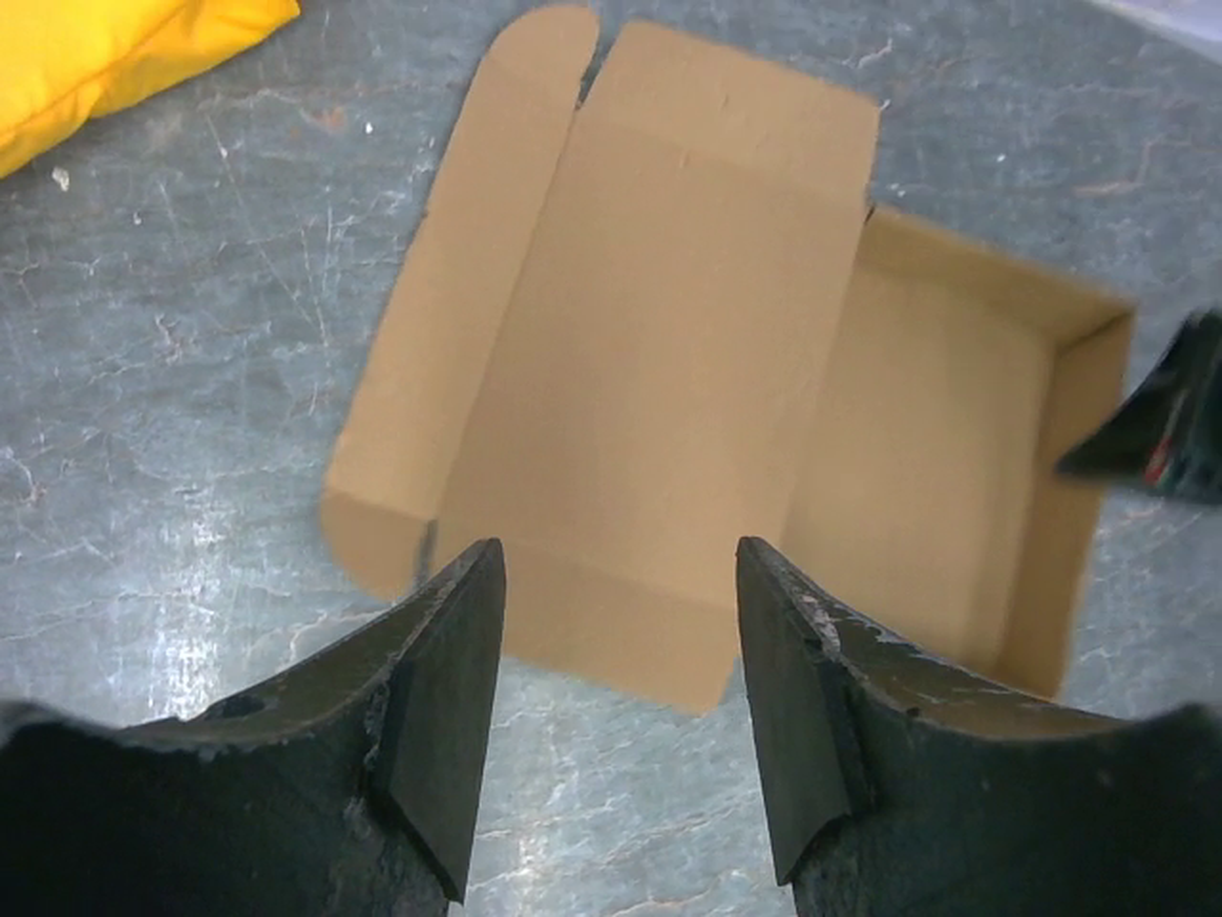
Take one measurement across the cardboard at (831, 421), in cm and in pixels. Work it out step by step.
Physical span ~ 44.9 cm
Edges: (400, 278), (1097, 510)
Span in the image = sqrt((1097 - 400)**2 + (510 - 278)**2) = 735 px
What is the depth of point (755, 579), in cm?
12.7
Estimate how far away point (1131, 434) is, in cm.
42.2
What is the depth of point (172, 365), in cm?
35.8
